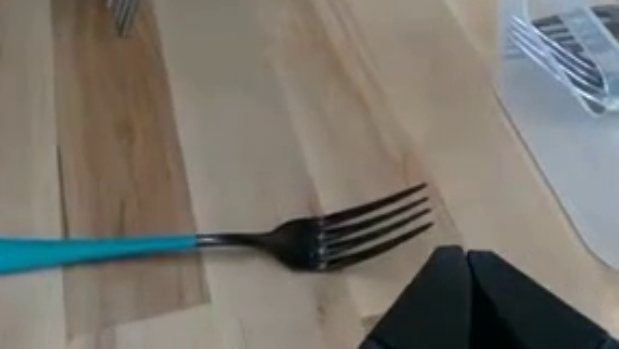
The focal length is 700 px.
[INFO] pixel (301, 31) vs pixel (522, 5) closest: pixel (522, 5)
[INFO] pixel (470, 120) / pixel (529, 144) distance (centimeters): 2.6
[INFO] depth at pixel (154, 131) (centimeters): 28.3
[INFO] measured depth of pixel (477, 29) (centimeters): 32.6
[INFO] pixel (529, 144) observed depth (centimeters): 27.6
[INFO] point-to-point distance pixel (301, 31)–pixel (407, 61) (centimeters): 5.1
[INFO] camera depth of pixel (407, 61) (centimeters): 31.0
[INFO] pixel (470, 120) depth (from camera) (centimeters): 28.7
